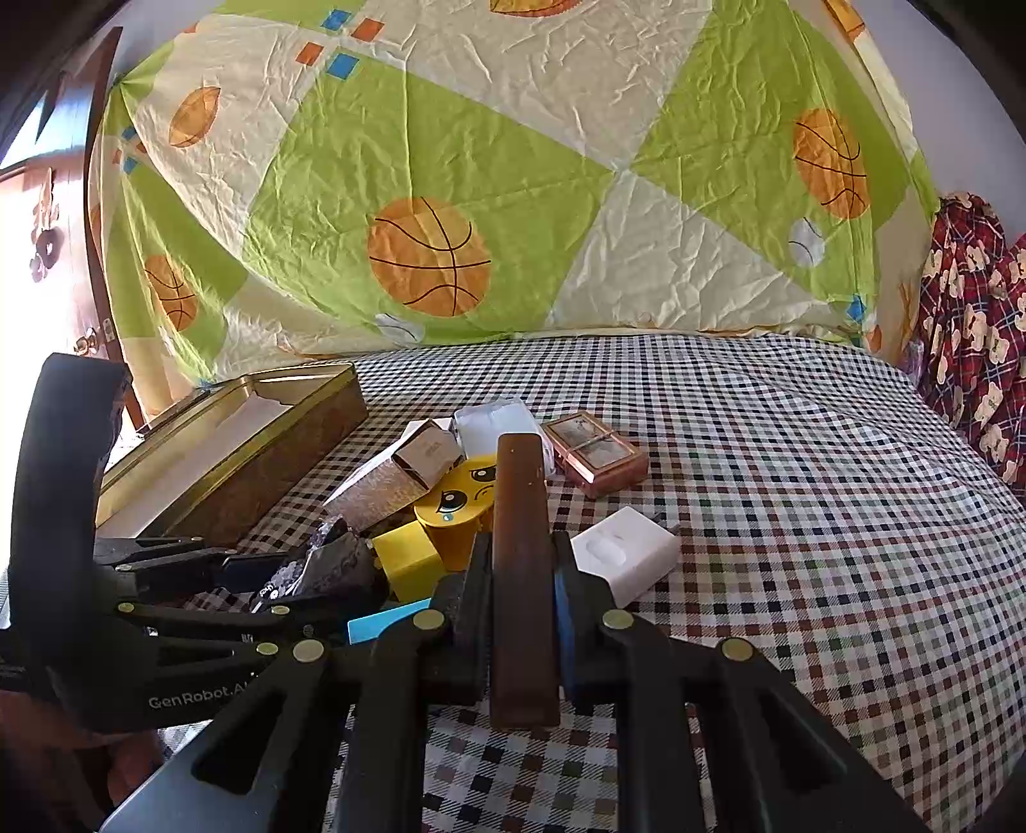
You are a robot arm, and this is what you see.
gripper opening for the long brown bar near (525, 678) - 1.5 cm.
